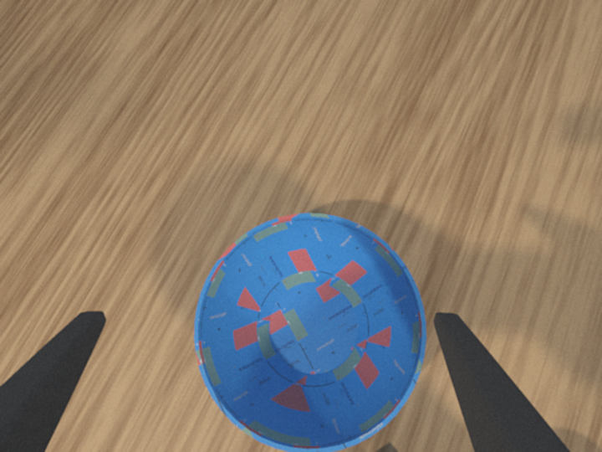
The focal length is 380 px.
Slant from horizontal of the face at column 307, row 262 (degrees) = 56
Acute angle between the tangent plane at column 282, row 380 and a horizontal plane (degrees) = 54
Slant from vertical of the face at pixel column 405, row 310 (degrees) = 21
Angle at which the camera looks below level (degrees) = 73
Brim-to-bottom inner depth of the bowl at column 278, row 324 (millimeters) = 82
